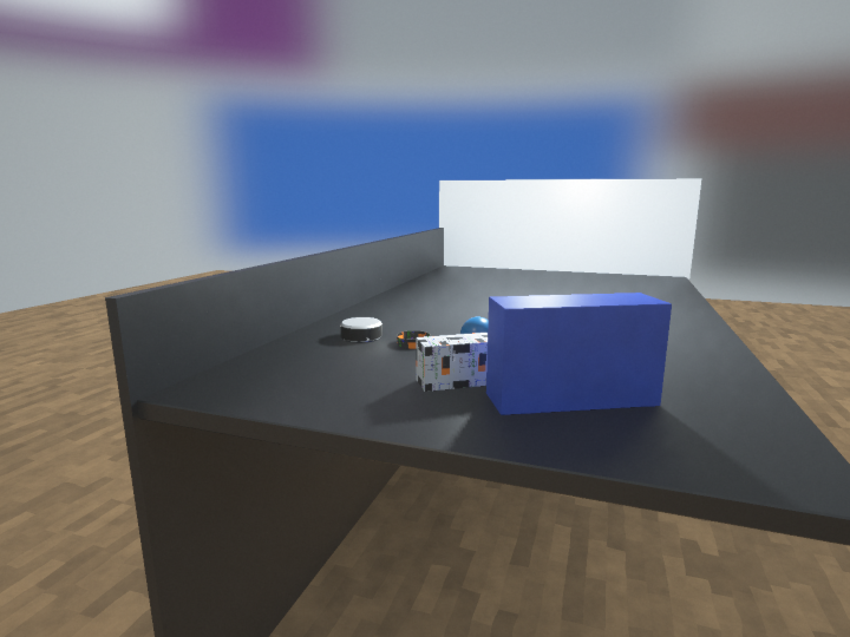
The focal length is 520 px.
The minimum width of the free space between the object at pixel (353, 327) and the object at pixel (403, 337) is 1.6 in.
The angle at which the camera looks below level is 14 degrees.
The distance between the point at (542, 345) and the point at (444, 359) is 6.3 in.
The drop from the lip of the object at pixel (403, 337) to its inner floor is 0.6 in.
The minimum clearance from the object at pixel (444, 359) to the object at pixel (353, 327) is 9.3 in.
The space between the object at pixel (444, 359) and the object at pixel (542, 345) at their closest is 1.1 in.
